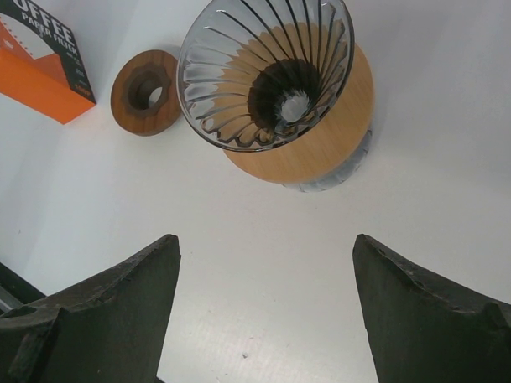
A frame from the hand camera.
Query: Along the approach axis only, how far from the fingertips to the orange filter box seen at (33, 69), in m? A rough figure will do.
Result: 0.27
Query: Left or right: where is the orange filter box seen at (33, 69) relative to the jaws?
Result: left
